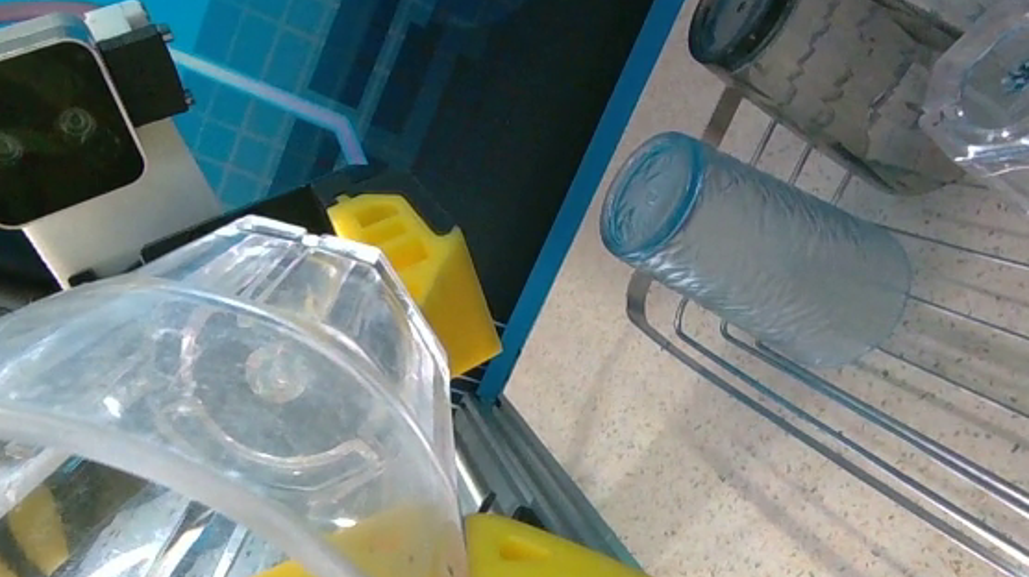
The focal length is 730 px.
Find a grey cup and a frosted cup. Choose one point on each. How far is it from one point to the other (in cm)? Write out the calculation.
Grey cup: at (789, 37), depth ≈ 31.8 cm
Frosted cup: at (752, 248), depth ≈ 32.9 cm
Offset in the image plane ≈ 9.4 cm
Depth offset = 32.9 − 31.8 = 1.1 cm
Straight-line distance = √(offset in the image plane² + depth offset²) = √(9.4² + 1.1²) = 9.5 cm
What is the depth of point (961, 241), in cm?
37.0
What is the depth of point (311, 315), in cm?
9.5
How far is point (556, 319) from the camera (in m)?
0.718
